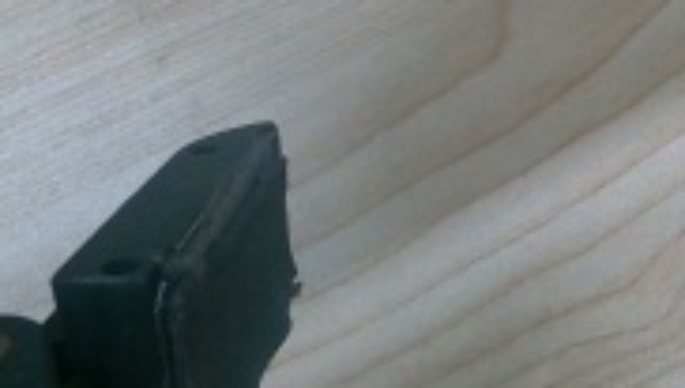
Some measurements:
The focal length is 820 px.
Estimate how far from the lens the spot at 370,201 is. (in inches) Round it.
6

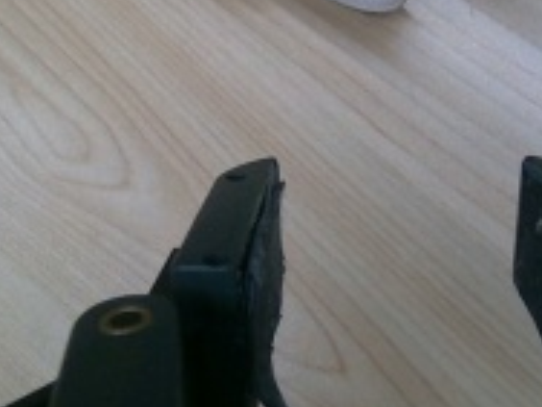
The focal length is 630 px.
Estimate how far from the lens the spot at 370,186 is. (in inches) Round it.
7

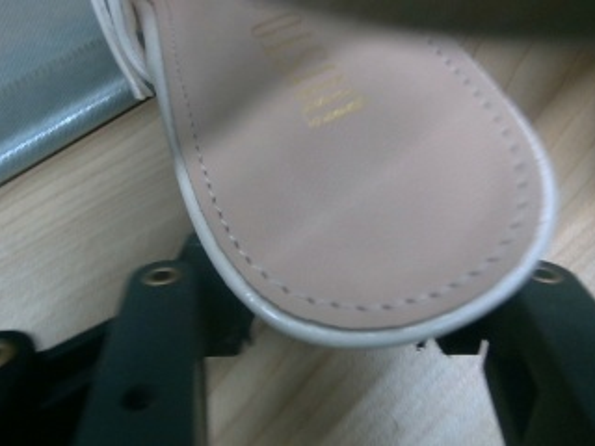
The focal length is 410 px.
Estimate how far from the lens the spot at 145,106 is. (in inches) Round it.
5

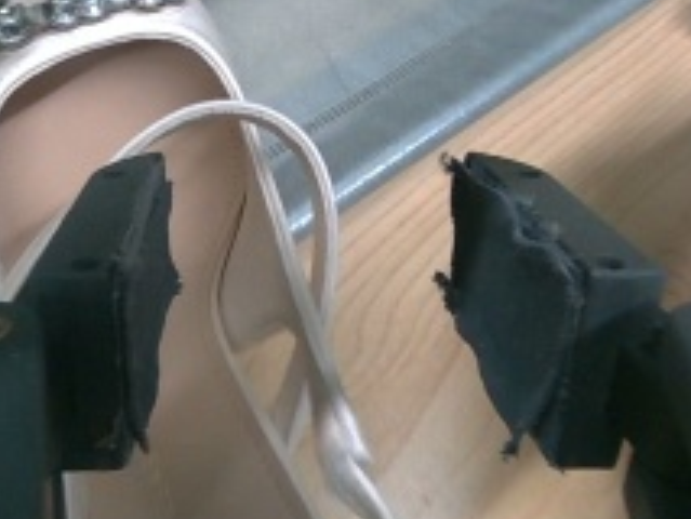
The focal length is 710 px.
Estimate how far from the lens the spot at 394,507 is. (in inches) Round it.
7

